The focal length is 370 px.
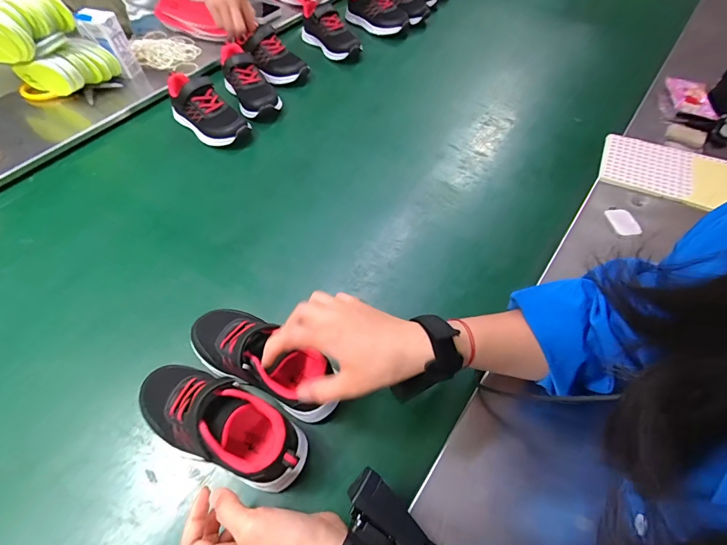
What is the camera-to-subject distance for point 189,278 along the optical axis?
502 millimetres

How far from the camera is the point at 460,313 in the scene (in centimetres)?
50.1

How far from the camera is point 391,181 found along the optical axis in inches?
23.89

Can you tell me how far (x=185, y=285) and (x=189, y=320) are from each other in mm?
52

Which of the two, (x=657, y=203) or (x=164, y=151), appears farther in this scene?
(x=164, y=151)

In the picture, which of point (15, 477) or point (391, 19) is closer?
point (15, 477)

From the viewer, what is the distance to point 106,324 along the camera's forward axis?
0.473m

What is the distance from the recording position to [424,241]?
1.774 feet

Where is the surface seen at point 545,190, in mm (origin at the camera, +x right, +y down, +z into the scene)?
(287, -130, 588)

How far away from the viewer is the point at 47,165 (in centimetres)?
65.1

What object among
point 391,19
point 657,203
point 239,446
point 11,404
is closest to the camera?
point 239,446

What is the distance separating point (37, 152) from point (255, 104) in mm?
385

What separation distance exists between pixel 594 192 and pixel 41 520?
761 millimetres

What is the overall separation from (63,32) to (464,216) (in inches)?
29.79

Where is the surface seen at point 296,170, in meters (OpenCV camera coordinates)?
(-0.110, -0.169, 0.617)

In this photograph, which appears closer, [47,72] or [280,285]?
[280,285]

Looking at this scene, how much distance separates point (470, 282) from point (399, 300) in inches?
3.92

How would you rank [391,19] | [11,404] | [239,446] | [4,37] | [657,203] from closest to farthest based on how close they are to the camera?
[239,446] < [11,404] < [657,203] < [4,37] < [391,19]

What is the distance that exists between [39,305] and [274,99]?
1.634 ft

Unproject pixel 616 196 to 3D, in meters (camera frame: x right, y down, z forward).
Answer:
(0.367, -0.110, 0.542)

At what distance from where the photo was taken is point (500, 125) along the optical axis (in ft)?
2.227

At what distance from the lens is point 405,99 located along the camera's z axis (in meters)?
0.764

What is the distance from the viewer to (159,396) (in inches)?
15.38
